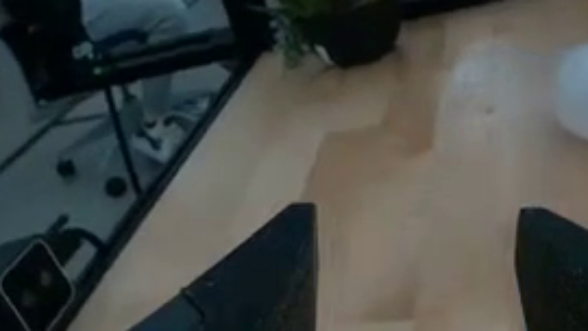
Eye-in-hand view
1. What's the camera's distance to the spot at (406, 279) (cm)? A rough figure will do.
36
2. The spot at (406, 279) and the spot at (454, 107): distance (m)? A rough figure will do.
0.19
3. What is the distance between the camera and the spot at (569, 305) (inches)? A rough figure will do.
3
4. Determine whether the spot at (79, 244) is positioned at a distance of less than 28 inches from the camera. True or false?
True.
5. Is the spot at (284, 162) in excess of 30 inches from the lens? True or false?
False.
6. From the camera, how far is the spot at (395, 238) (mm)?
390
